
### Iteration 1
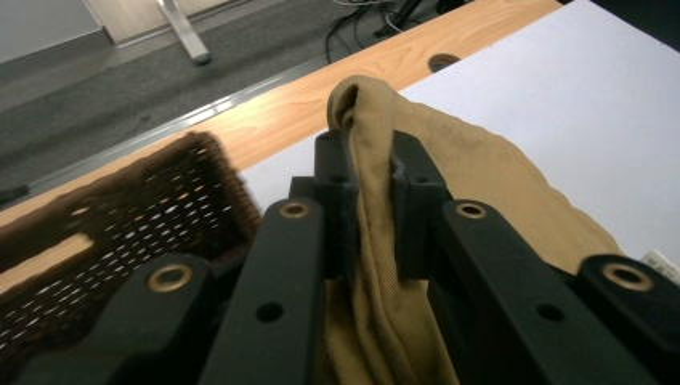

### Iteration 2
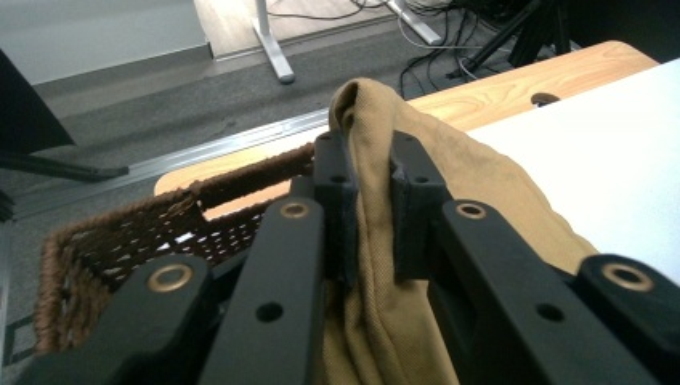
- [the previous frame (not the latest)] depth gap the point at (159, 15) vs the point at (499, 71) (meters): 1.087
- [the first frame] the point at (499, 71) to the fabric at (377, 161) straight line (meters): 0.389
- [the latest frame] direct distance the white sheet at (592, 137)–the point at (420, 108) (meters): 0.221
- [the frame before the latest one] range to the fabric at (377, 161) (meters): 0.102
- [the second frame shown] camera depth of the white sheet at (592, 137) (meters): 0.442
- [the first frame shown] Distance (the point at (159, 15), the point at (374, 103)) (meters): 1.770
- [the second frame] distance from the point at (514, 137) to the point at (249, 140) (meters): 1.033
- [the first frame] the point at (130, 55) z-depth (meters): 1.373
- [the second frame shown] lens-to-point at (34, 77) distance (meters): 1.353
